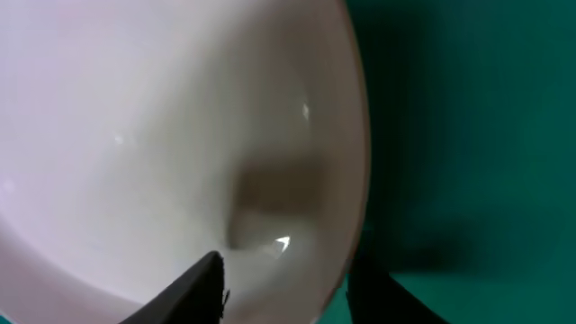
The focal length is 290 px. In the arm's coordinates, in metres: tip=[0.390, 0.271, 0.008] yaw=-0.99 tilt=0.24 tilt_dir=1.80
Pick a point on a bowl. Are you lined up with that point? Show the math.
Bowl: at (184, 124)
Spot straight below the gripper: (285, 265)
Gap right in the image ≈ -0.035 m
Gap up in the image ≈ 0.043 m
Image right, in the arm's axes = (cos(yaw), sin(yaw)) = (cos(-0.99), sin(-0.99)) = (0.549, -0.836)
Image up, in the arm's axes = (-sin(yaw), cos(yaw)) = (0.836, 0.549)
Move = gap right × image right + gap up × image up = -0.035 × (0.549, -0.836) + 0.043 × (0.836, 0.549) = (0.017, 0.053) m
Target = tip + move = (0.390, 0.271) + (0.017, 0.053) = (0.407, 0.324) m
Distance to move = √(0.017² + 0.053²) = 0.056 m
Lined up (within 0.02 m)? 0.056 ≥ 0.02, so no
